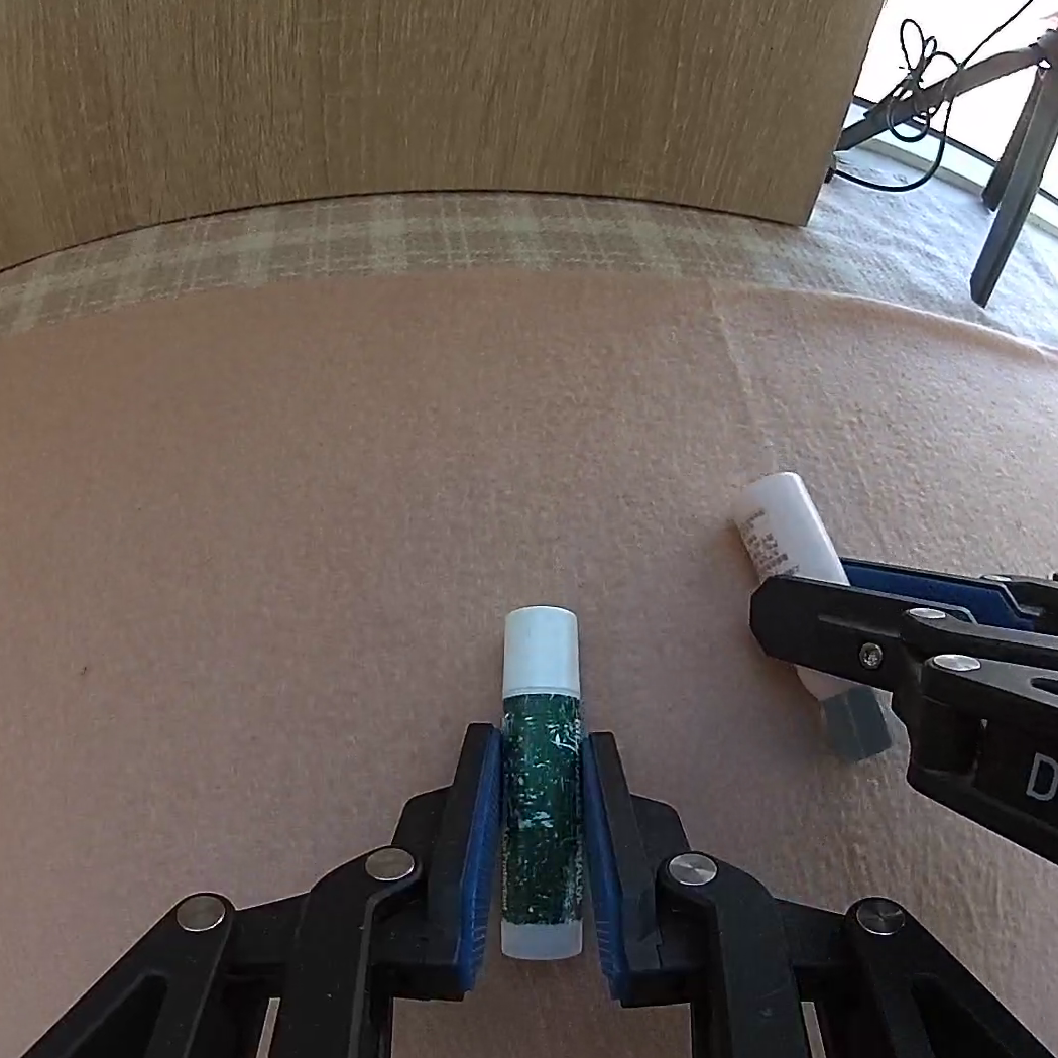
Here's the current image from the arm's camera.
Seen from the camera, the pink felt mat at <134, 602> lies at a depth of 5 inches.
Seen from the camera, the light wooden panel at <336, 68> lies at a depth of 6 inches.
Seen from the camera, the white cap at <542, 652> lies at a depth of 5 inches.
